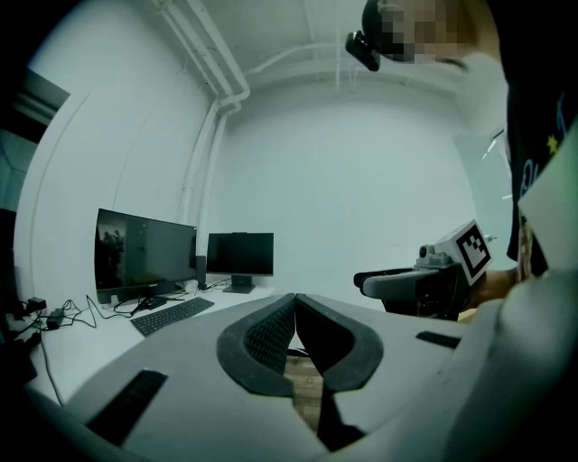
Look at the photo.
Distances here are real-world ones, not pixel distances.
As the crow flies, point (349, 134) to point (392, 200) is 850 mm.
The distance between the lens and point (349, 134) is 1261 mm.
Point (215, 237) appears at a camera distance of 1009 mm.
The z-distance from the camera to point (295, 284) is 1165 mm.
